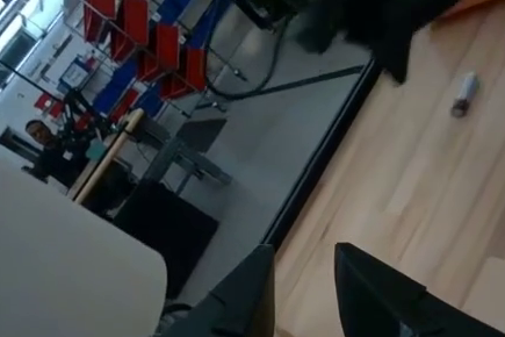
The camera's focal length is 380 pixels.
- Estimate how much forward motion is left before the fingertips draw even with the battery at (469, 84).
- The battery at (469, 84) is 321 mm ahead.
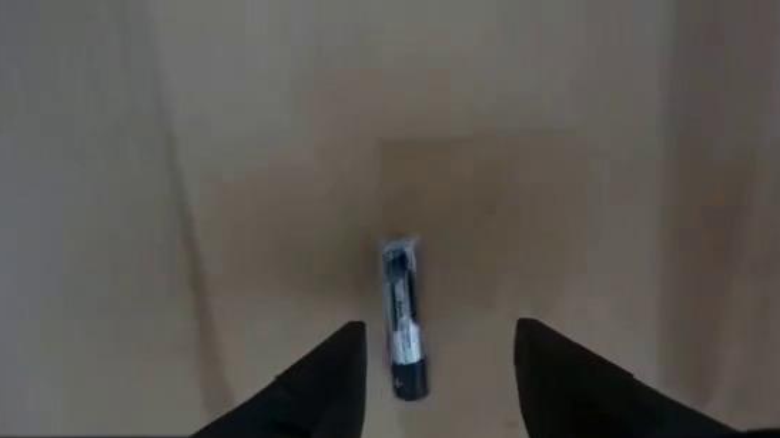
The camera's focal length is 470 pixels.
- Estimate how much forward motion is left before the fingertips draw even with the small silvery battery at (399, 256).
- The small silvery battery at (399, 256) is 14 mm ahead.
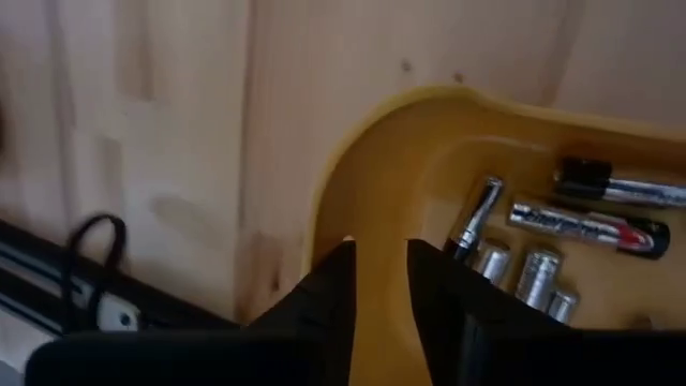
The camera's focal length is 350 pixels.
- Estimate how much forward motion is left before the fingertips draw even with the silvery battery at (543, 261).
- The silvery battery at (543, 261) is 23 mm ahead.
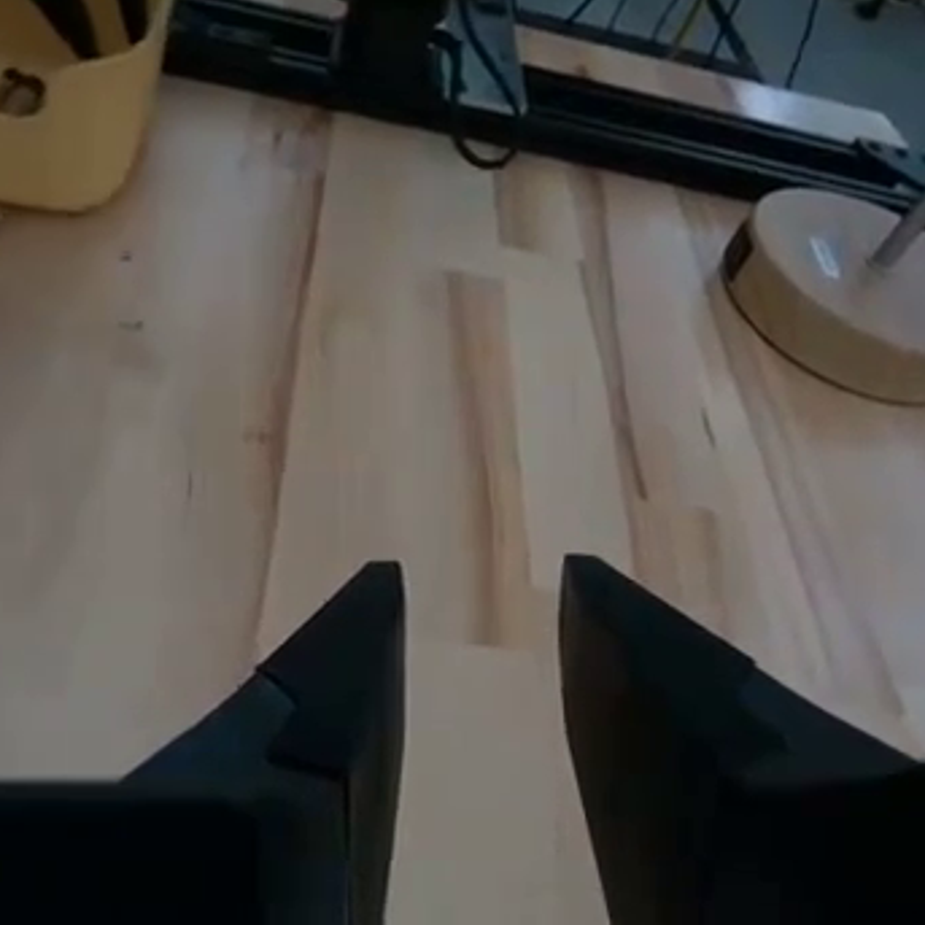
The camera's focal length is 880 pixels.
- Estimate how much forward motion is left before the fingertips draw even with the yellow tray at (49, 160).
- The yellow tray at (49, 160) is 294 mm ahead.
